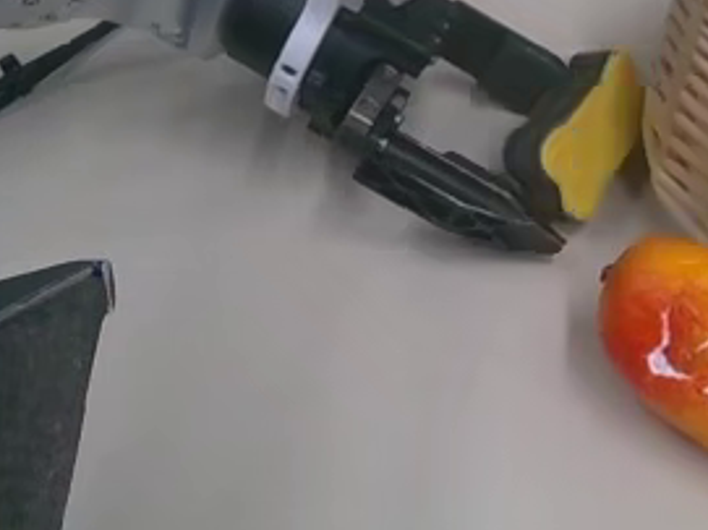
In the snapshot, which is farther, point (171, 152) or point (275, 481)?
point (171, 152)

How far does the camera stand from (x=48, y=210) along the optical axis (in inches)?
15.47

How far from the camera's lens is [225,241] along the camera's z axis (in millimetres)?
376

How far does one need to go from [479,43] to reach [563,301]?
107mm

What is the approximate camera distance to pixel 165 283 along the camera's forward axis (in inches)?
14.39

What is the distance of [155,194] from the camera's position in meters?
0.40

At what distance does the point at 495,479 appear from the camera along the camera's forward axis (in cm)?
30.7

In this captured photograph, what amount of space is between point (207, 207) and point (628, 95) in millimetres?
159

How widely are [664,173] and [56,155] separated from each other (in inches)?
9.19

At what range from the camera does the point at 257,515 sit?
30.6cm

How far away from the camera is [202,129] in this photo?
41.7 centimetres

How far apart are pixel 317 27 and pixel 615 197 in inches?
4.93

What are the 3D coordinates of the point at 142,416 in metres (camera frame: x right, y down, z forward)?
(-0.066, 0.047, 0.331)

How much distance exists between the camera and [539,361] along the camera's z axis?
33.1 centimetres

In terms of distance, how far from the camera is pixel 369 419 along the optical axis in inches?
12.76

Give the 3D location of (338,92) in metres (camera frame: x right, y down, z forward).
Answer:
(-0.005, -0.058, 0.344)

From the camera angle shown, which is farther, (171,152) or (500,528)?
(171,152)

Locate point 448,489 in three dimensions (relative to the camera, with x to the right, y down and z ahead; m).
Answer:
(0.028, 0.066, 0.307)

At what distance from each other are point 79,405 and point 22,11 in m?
0.27

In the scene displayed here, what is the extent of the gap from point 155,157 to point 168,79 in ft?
0.16
